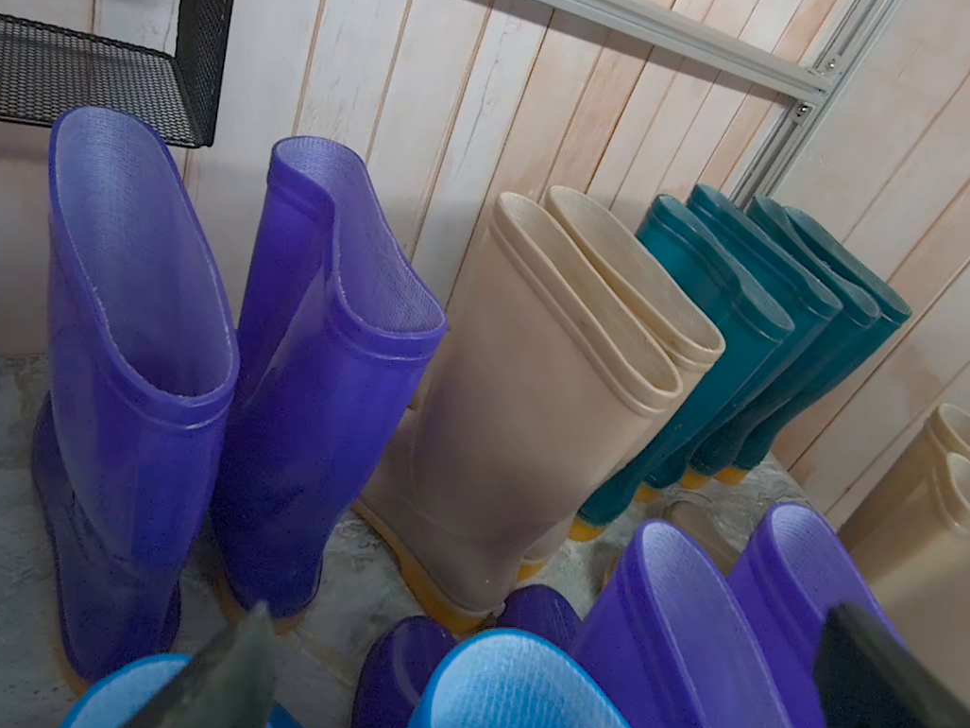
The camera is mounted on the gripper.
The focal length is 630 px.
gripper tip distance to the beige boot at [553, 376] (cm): 26
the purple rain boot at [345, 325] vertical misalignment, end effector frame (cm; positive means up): -5
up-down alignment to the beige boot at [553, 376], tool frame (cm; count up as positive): -12
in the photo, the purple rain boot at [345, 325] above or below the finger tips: above
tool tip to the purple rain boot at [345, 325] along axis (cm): 17
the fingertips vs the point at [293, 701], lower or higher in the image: higher
